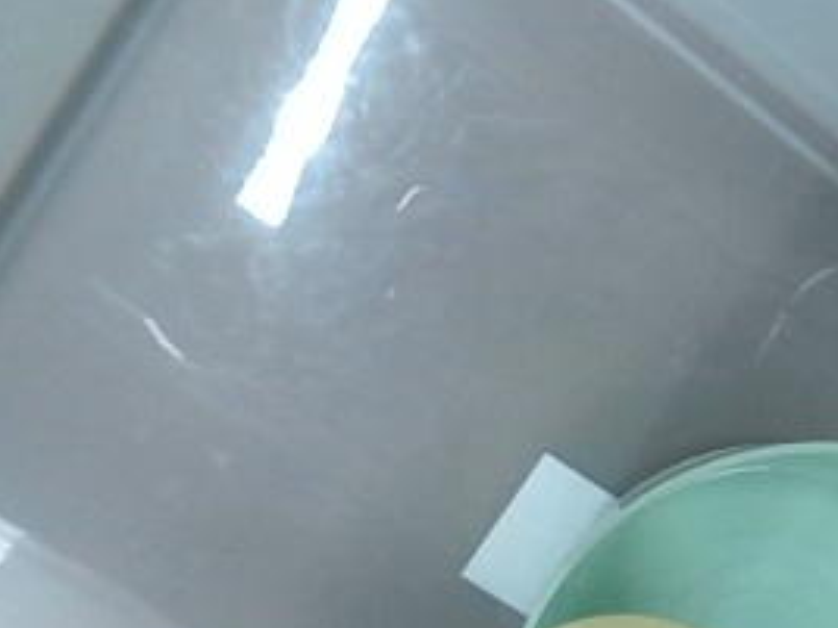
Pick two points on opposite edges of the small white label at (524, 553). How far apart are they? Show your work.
True size ~ 3.5 cm
Endpoints: (495, 596), (579, 476)
Apparent size = sqrt((579 - 495)**2 + (596 - 476)**2) = 146 px
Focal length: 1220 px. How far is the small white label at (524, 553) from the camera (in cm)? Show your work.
Depth = focal length * true size / apparent size = 1220 * 3.5 / 146 = 29.2 cm
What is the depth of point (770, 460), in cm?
25.7
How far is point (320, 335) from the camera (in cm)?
27.0
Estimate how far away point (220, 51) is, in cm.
25.5
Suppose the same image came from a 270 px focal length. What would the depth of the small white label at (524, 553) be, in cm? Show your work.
Depth = focal length * true size / apparent size = 270 * 3.5 / 146 = 6.5 cm
